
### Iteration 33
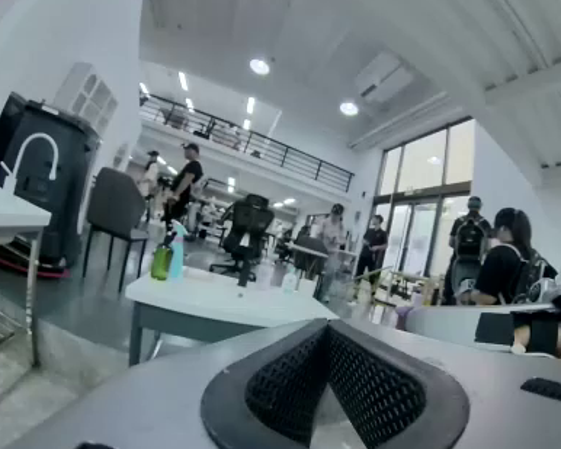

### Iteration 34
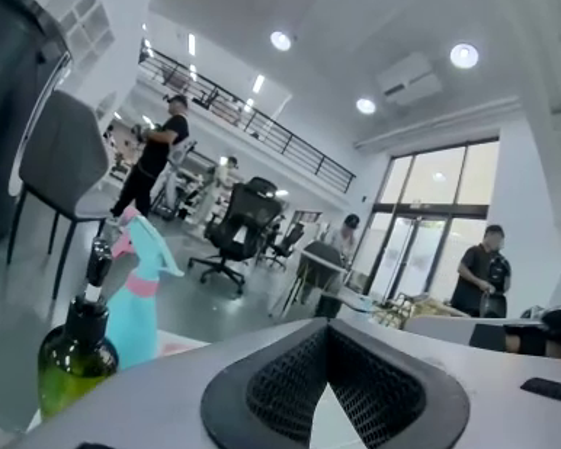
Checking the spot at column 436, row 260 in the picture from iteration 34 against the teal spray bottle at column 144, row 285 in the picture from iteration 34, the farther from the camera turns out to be the spot at column 436, row 260 in the picture from iteration 34.
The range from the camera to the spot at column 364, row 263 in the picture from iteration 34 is 545 centimetres.
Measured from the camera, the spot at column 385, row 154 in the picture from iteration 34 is 616 centimetres away.
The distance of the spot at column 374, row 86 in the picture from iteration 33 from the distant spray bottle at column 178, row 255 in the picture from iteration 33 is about 537 centimetres.
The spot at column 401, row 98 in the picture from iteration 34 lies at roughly 430 centimetres from the camera.
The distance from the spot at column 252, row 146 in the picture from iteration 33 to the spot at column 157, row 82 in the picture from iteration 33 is 422 centimetres.
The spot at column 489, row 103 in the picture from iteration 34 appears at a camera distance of 277 centimetres.
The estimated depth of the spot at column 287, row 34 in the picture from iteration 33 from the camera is 454 centimetres.
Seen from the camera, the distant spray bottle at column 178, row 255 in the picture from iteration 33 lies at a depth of 80 centimetres.
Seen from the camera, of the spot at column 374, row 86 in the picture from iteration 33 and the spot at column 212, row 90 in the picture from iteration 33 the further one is the spot at column 212, row 90 in the picture from iteration 33.
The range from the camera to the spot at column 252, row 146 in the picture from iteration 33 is 698 centimetres.
